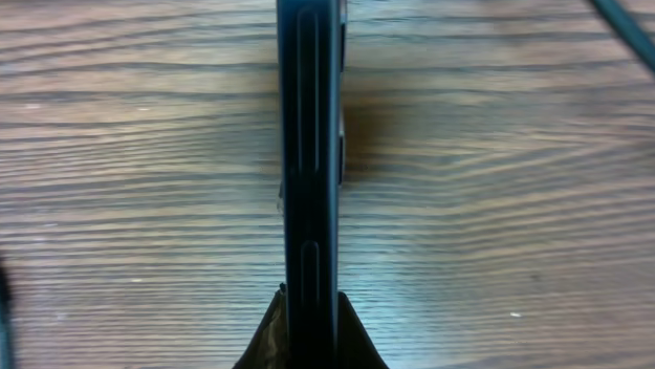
From the viewpoint of this photo, the spot at (x=215, y=312) is 14.7cm away.
The spot at (x=519, y=52) lies at a distance from the spot at (x=428, y=109) of about 3.4cm.
The spot at (x=215, y=312) and the spot at (x=73, y=110) are 9.7cm apart.
The spot at (x=428, y=109) is at a depth of 11.8cm.
The range from the camera to the spot at (x=636, y=111) is 11.6cm.
The Euclidean distance from the spot at (x=41, y=15) to the spot at (x=419, y=202) measures 14.6cm.
